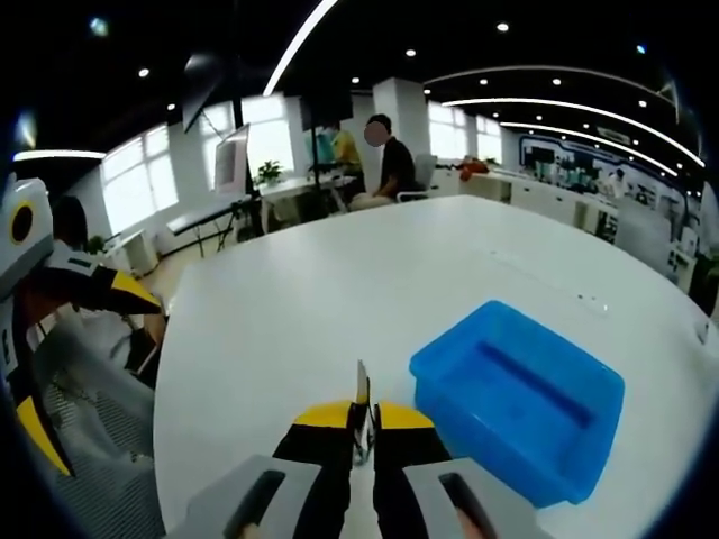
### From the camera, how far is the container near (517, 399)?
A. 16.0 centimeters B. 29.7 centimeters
A

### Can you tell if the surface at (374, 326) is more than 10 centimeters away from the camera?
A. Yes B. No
A

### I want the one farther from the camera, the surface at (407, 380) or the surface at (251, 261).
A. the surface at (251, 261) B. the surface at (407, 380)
A

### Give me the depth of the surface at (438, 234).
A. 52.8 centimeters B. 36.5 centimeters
A

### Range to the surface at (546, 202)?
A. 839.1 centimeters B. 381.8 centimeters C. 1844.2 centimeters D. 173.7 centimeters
D

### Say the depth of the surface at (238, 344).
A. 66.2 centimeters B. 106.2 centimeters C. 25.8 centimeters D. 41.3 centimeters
C

